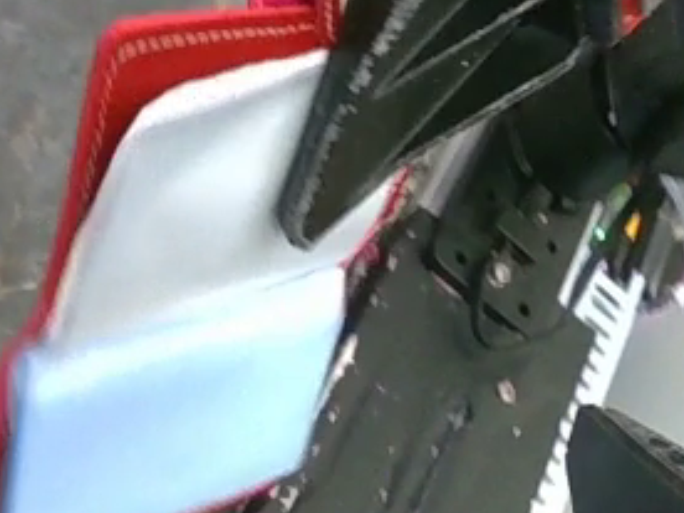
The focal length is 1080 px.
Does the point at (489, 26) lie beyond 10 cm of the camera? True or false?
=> true
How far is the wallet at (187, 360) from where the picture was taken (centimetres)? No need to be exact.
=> 23 cm
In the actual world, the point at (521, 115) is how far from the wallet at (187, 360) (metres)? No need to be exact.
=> 0.32 m
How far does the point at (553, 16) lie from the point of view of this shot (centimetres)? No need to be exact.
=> 24 cm
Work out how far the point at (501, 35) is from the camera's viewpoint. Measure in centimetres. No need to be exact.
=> 24 cm
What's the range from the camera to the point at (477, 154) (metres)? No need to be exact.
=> 0.52 m
